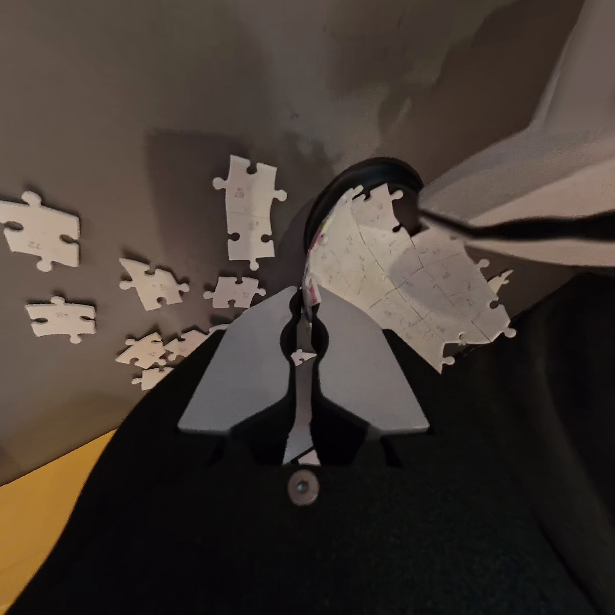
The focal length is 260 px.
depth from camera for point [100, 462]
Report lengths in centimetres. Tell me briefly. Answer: From where the picture was taken, point [100, 462] is about 5.6 centimetres away.
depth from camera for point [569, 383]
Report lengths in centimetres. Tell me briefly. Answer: From where the picture was taken, point [569, 383] is about 31.6 centimetres away.
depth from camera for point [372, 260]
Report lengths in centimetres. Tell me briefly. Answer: From where the picture was taken, point [372, 260] is about 18.5 centimetres away.
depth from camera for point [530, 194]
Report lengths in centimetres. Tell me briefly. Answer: From where the picture was taken, point [530, 194] is about 6.9 centimetres away.
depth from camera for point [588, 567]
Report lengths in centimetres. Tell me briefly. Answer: From where the picture was taken, point [588, 567] is about 27.1 centimetres away.
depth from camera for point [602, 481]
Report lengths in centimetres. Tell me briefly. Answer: From where the picture was taken, point [602, 481] is about 28.3 centimetres away.
